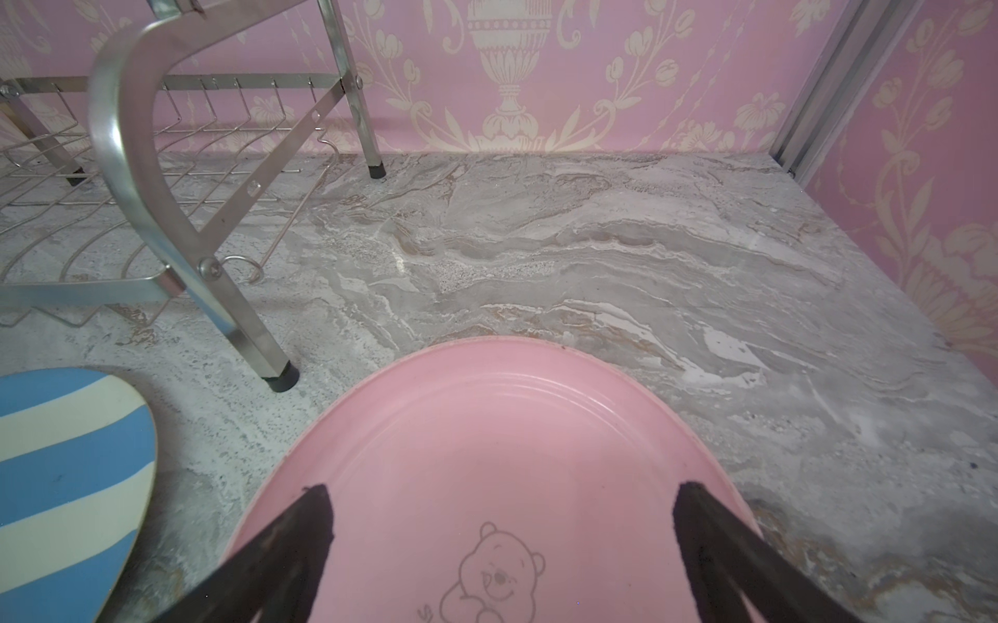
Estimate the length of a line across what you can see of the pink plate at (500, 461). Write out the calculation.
Real span: about 19.5 cm
Edges: (268, 479), (728, 479)
Span in the image = 728 - 268 = 460 px
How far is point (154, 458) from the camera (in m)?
0.17
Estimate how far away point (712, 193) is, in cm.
33.4
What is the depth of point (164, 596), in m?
0.14
